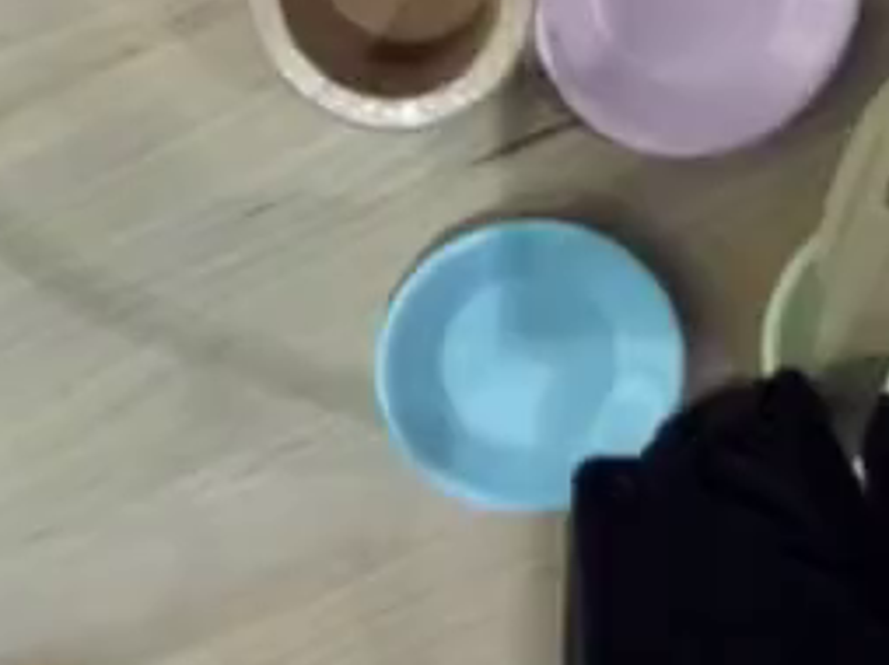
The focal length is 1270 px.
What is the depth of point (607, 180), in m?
0.323
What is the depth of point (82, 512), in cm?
33.8
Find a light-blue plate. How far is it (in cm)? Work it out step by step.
Pixel: (530, 344)
Edge pixels: (419, 468), (631, 255)
Apparent span = √((631 - 419)² + (468 - 255)²) = 301 px
Physical span ≈ 7.8 cm
Depth = focal length × physical span / apparent span = 1270 × 7.8 / 301 = 32.9 cm
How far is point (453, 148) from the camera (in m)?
0.317
